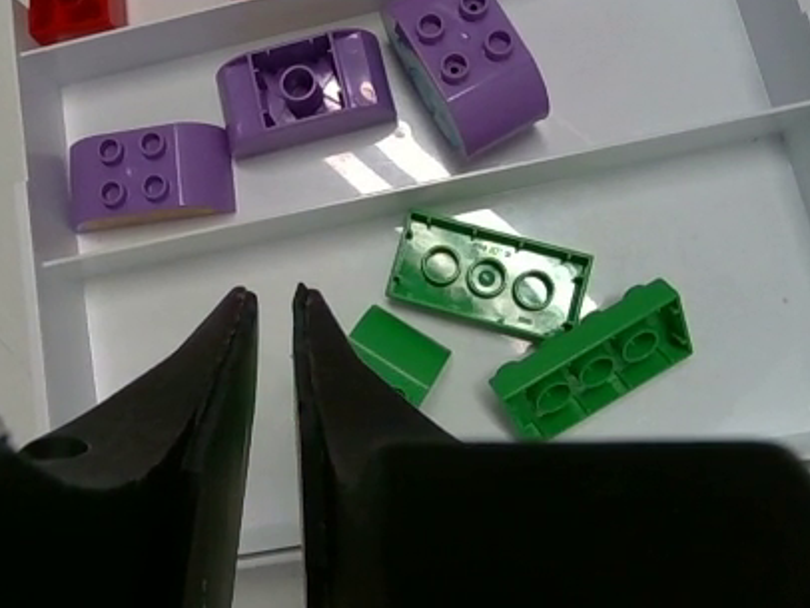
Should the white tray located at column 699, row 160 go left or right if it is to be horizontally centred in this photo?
Left
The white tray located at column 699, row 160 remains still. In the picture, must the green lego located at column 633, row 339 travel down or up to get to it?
Up
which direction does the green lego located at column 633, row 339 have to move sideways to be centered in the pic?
Left
